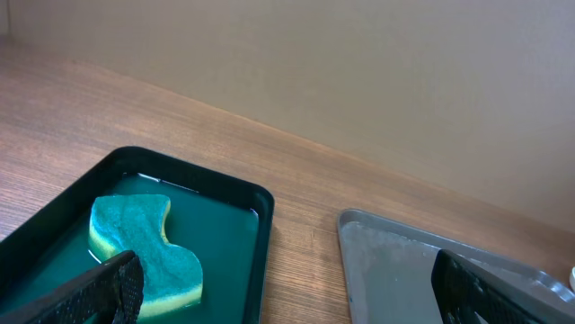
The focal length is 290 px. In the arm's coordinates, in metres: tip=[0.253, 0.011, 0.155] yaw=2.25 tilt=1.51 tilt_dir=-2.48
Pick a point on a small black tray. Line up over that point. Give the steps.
Small black tray: pixel (29, 243)
Where the gripper would land: below the picture
Gap right in the picture ≈ -0.154 m
Gap up in the picture ≈ 0.091 m
Picture right, in the arm's axes = (cos(yaw), sin(yaw)) = (cos(2.25), sin(2.25)) = (-0.628, 0.778)
Picture up, in the arm's axes = (-sin(yaw), cos(yaw)) = (-0.778, -0.628)
Move = gap right × picture right + gap up × picture up = -0.154 × (-0.628, 0.778) + 0.091 × (-0.778, -0.628) = (0.026, -0.177) m
New position = tip + move = (0.253, 0.011) + (0.026, -0.177) = (0.279, -0.166) m
Length of the move = √(0.026² + (-0.177)²) = 0.179 m
Lined up already (within 0.02 m)? 0.179 ≥ 0.02, so no
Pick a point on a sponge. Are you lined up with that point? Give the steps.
Sponge: pixel (128, 216)
Where the gripper would land: below the picture
Gap right in the picture ≈ -0.100 m
Gap up in the picture ≈ 0.131 m
Picture right, in the arm's axes = (cos(yaw), sin(yaw)) = (cos(2.25), sin(2.25)) = (-0.628, 0.778)
Picture up, in the arm's axes = (-sin(yaw), cos(yaw)) = (-0.778, -0.628)
Move = gap right × picture right + gap up × picture up = -0.100 × (-0.628, 0.778) + 0.131 × (-0.778, -0.628) = (-0.039, -0.160) m
New position = tip + move = (0.253, 0.011) + (-0.039, -0.160) = (0.214, -0.149) m
Length of the move = √((-0.039)² + (-0.160)²) = 0.165 m
Lined up (within 0.02 m)? 0.165 ≥ 0.02, so no
